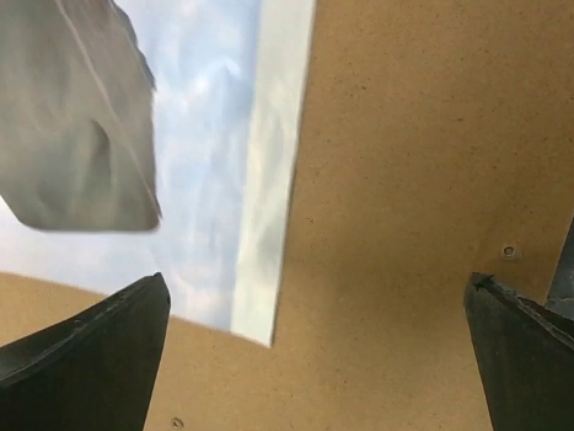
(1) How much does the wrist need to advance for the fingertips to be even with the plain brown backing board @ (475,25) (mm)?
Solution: Around 48 millimetres
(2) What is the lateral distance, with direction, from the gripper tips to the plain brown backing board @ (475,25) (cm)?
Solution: Right 4.2 centimetres
